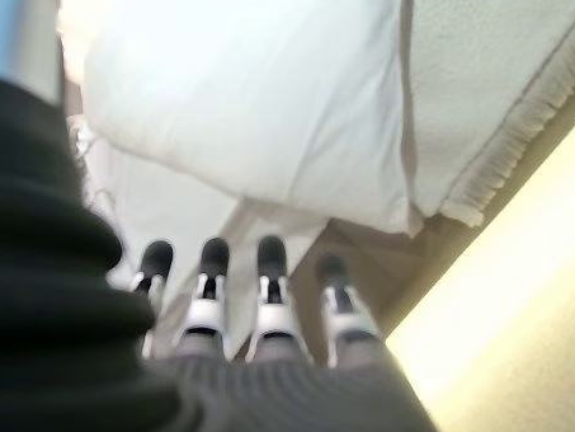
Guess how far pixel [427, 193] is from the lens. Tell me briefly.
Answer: 21.4 in, roughly.
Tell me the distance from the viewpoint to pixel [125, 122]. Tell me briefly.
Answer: About 35.2 in.
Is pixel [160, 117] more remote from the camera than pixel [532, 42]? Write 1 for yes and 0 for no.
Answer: 1
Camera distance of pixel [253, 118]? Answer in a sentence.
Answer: The depth is 22.6 in.
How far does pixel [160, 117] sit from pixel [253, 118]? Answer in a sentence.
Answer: That's roughly 11.0 in.
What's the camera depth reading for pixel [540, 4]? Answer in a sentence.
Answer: It's about 19.6 in away.
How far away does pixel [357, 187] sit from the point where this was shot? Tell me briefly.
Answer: Maybe 20.2 in.
